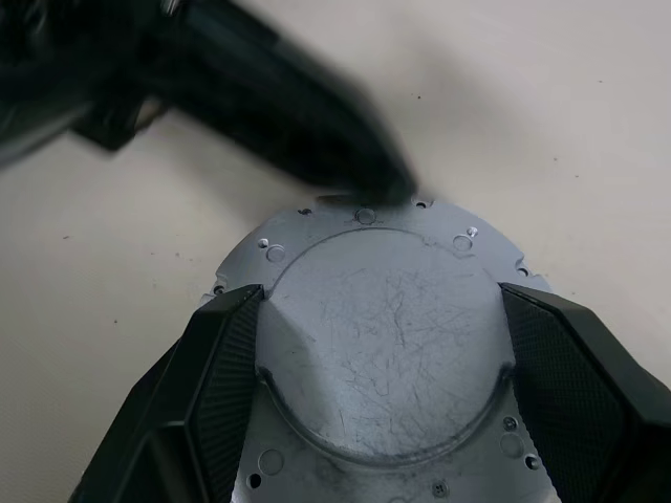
Question: Depth comparison between the spot at pixel (x=429, y=249) and the spot at pixel (x=386, y=439): which is farther?
Answer: spot at pixel (x=429, y=249)

Question: What's the straight distance from the spot at pixel (x=386, y=439) over to the spot at pixel (x=314, y=375), in cm? Round it. Number only.
Answer: 2

Question: I want to know how far the round light-grey metal lid at pixel (x=384, y=336) is from the camera. Give it in cm. Round it. Number only.
Answer: 9

Question: I'd like the distance from the camera to the spot at pixel (x=421, y=480). Give it in cm. Round it. Number only.
Answer: 8

Question: What's the distance between the spot at pixel (x=421, y=480) and the round light-grey metal lid at pixel (x=384, y=336), in cm? Round it. Number only.
Answer: 3

